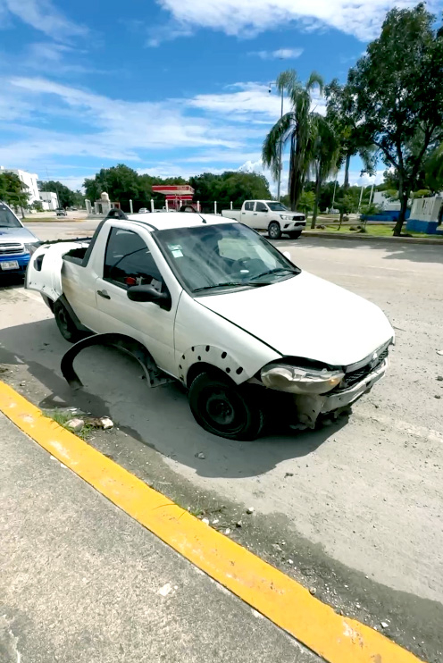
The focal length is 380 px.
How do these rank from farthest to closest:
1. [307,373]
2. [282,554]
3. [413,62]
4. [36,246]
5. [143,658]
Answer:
1. [413,62]
2. [36,246]
3. [307,373]
4. [282,554]
5. [143,658]

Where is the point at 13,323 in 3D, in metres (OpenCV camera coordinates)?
(-3.16, -0.13, 5.80)

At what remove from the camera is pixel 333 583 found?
6.25ft

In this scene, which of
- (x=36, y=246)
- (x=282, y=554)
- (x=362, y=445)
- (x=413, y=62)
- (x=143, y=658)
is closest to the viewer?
(x=143, y=658)

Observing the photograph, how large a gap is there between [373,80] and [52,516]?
1968 centimetres

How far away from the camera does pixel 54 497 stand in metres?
2.39

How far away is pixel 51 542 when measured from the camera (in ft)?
6.83

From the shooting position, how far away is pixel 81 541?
2.08m

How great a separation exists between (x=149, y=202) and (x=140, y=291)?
43703 millimetres

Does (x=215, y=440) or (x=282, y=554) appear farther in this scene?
(x=215, y=440)

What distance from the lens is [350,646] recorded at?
1.62 m

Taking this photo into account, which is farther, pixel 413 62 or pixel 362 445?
pixel 413 62

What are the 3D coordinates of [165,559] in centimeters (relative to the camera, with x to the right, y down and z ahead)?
(-29, 119, 199)

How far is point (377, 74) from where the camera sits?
16.0m

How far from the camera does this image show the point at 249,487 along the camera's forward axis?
2521mm

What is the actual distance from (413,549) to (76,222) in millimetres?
38274

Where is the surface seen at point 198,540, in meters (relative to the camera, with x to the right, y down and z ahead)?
(-0.13, 1.15, 2.10)

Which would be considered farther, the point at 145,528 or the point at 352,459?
the point at 352,459

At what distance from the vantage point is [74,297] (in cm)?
446

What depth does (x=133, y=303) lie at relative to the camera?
3439 mm

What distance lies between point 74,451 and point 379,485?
2.14m

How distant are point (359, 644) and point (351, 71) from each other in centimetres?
2070

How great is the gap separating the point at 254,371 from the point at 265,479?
29.6 inches
